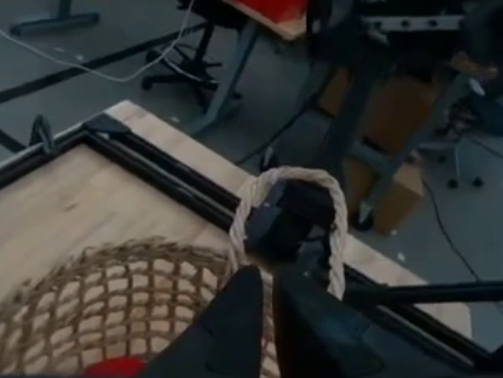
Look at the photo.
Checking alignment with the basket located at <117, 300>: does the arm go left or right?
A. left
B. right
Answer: A
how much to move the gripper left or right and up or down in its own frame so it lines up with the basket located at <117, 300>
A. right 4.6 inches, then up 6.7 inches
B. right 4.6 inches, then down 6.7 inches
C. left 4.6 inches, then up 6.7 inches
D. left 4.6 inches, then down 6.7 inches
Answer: D
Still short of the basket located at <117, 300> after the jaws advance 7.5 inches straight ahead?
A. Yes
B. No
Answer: A
